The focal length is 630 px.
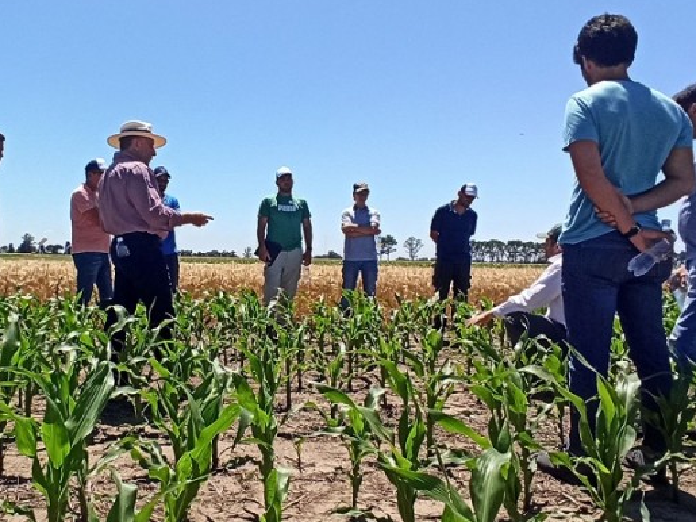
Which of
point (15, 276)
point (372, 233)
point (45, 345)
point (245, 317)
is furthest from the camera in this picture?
point (15, 276)

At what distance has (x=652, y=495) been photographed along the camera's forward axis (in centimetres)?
331

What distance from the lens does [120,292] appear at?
4.79 m

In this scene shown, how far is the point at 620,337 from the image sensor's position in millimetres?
5908

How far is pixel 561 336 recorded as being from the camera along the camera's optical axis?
481 centimetres

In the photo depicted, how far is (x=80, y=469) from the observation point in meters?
2.07

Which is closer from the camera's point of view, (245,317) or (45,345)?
(45,345)

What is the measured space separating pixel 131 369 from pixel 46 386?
1198mm

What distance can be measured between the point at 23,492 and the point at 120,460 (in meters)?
0.66

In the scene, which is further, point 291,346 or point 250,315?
point 250,315

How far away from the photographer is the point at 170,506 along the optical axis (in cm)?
192

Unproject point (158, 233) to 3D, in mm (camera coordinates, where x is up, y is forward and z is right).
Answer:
(207, 4556, -1419)

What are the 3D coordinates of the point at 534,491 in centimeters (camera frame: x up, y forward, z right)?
(-108, 321, 83)

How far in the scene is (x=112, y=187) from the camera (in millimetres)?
4347

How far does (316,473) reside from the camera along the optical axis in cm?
326

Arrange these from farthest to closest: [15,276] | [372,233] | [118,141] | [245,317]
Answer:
[15,276], [372,233], [245,317], [118,141]

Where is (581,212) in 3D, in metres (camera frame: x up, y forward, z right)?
(0.22, 3.25, 1.04)

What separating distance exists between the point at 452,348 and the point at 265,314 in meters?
2.39

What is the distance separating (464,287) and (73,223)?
5699mm

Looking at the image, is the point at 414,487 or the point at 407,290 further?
the point at 407,290

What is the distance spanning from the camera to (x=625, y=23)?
3263 mm

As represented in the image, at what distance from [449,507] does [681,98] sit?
3.43 meters

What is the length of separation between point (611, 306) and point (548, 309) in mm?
1457
